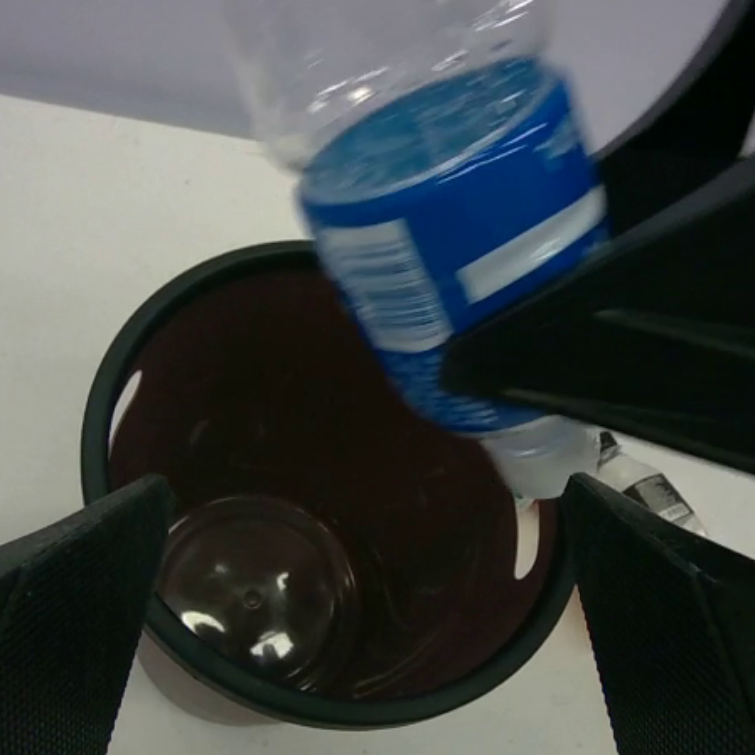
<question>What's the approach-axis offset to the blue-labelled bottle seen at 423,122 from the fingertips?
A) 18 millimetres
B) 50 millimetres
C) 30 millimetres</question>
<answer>B</answer>
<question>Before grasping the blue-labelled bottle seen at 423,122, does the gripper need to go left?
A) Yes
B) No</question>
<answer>B</answer>
